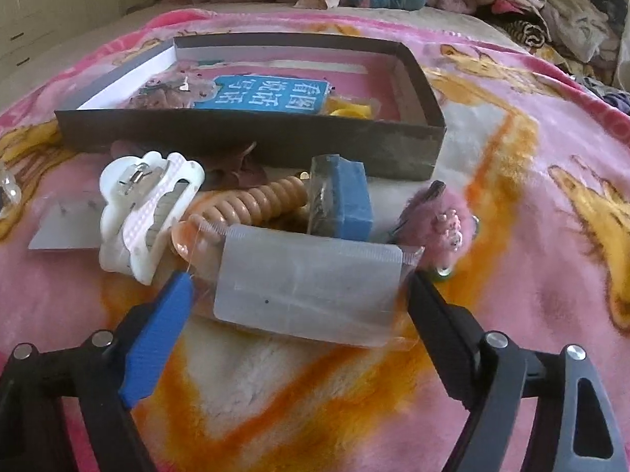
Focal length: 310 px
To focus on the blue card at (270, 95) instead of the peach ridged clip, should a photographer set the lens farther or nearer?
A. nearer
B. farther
B
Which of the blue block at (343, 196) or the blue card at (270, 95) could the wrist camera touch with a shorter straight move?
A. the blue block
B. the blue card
A
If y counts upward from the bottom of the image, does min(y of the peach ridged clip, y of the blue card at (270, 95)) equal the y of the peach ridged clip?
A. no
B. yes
B
